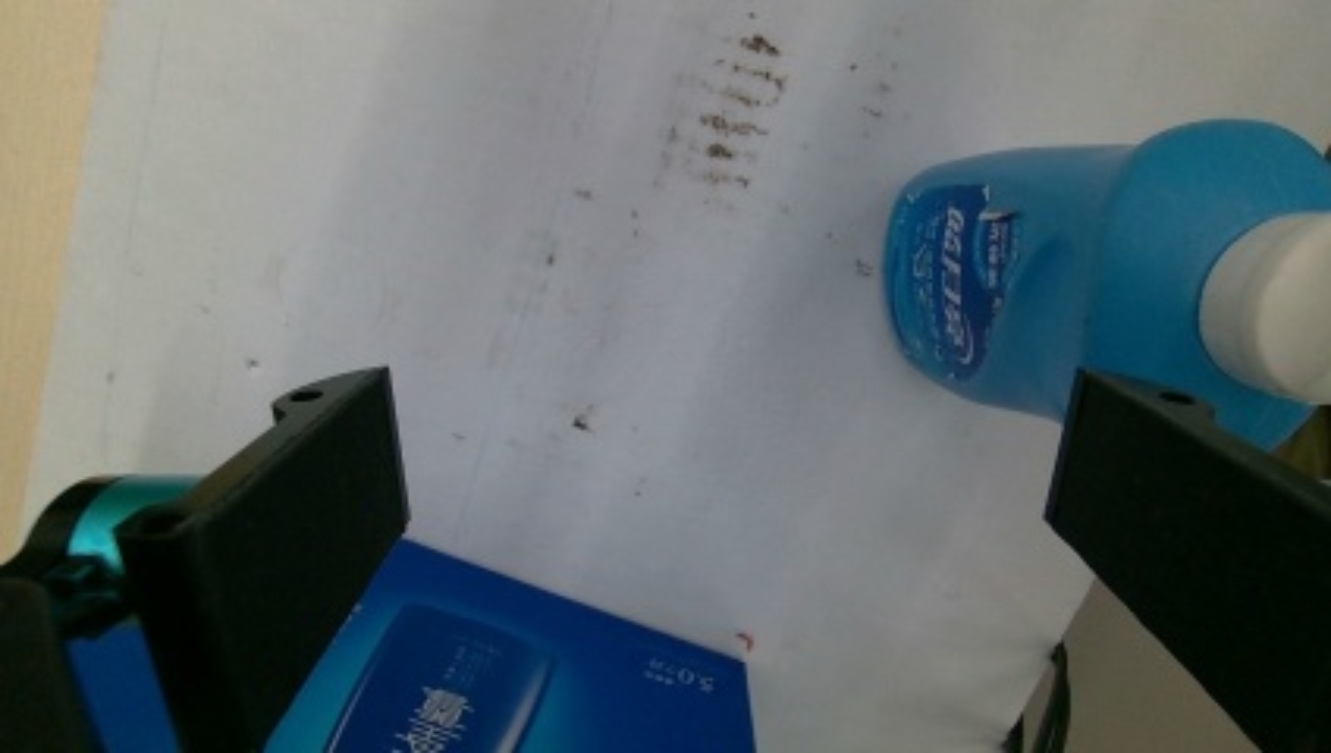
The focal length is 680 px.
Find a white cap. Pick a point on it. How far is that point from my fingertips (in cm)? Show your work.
Where the fingertips would meet: at (723, 421), depth ≈ 11.4 cm
White cap: at (1269, 283), depth ≈ 11.2 cm
Forward = object depth − fingertip depth = 11.2 − 11.4 = -0.2 cm
Right of the fingertips ≈ 9.1 cm
Down from the fingertips ≈ -2.3 cm
Straight-line distance = √(forward² + right² + down²) = √((-0.2)² + 9.1² + (-2.3)²) = 9.4 cm
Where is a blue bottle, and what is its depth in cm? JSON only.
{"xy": [1059, 243], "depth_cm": 15.8}
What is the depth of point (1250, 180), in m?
0.128
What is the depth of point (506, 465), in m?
0.322
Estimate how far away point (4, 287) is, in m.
0.317
